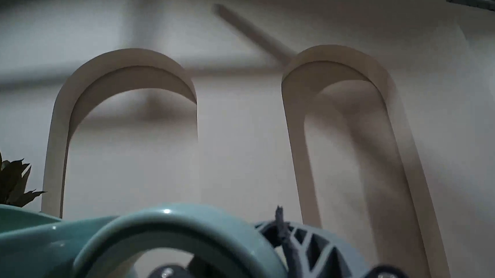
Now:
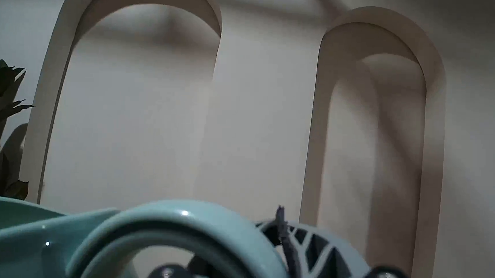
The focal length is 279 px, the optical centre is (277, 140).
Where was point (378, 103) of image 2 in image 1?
[346, 123]
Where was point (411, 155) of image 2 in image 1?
[389, 159]
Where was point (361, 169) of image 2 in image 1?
[349, 183]
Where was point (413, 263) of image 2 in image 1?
[425, 252]
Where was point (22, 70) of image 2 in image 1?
[28, 166]
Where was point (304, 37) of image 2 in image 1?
[266, 85]
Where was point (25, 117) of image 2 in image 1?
[37, 203]
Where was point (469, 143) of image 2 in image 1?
[436, 133]
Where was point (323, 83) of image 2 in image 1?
[294, 119]
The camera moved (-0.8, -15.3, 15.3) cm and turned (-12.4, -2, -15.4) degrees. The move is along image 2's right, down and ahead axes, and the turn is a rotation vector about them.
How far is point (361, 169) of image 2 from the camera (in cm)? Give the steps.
Same point in image 1: (349, 183)
Lens distortion: small
Without the rotation = (349, 183) rotated by (12.4, 2, 15.4) degrees = (352, 142)
Shift in y = 142 - 169 = -27 px
Pixels from centre = 142 - 140 = 2 px
Depth = (focal length · move down - pixels from centre · move ahead) / shift = (279 · (-15.3) - 2 · 15.3) / (-27) = (-4268.7 - 30.6) / (-27) = -4299.3 / (-27) = 159.2 cm
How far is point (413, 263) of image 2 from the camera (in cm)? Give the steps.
Same point in image 1: (425, 252)
Lens distortion: too large to triangulate
Depth ≈ 158.2 cm
